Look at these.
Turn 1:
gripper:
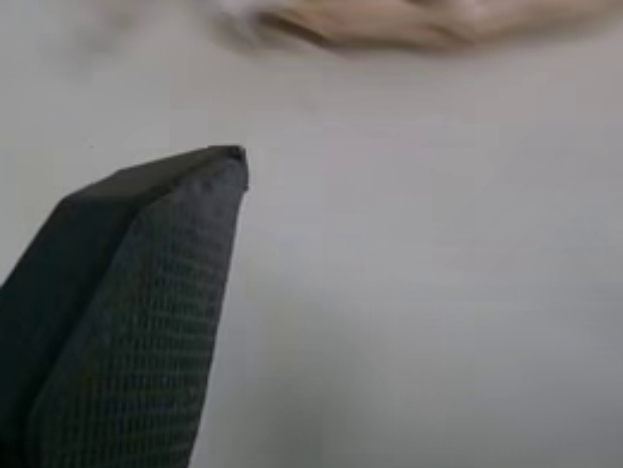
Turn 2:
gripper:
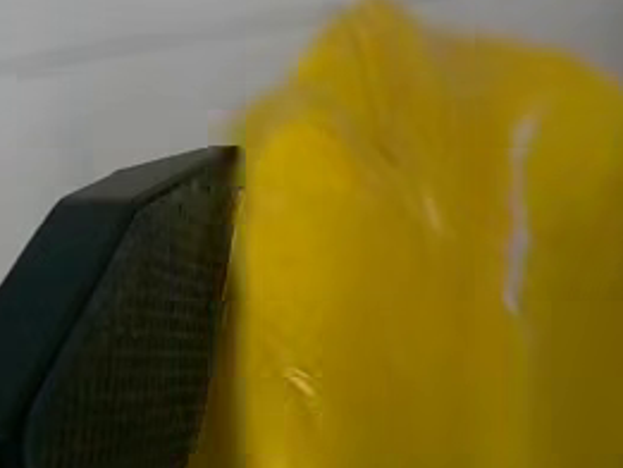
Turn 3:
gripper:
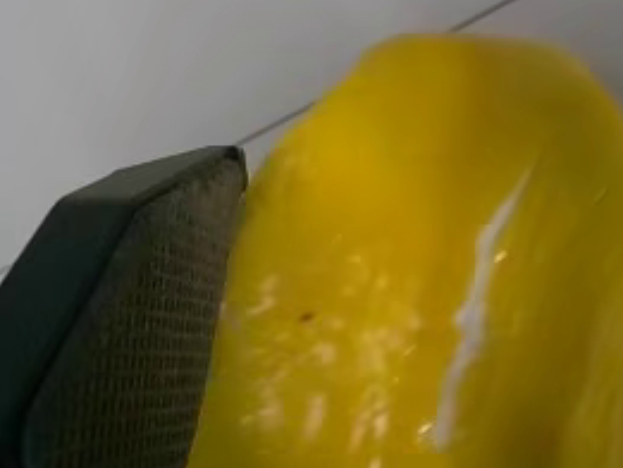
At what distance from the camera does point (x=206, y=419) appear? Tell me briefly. It's 106 mm away.
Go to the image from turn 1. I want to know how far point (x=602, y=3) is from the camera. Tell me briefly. Close to 214 mm.
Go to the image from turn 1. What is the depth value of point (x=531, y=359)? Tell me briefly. The camera is 155 mm from point (x=531, y=359).
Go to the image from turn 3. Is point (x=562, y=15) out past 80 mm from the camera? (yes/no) yes
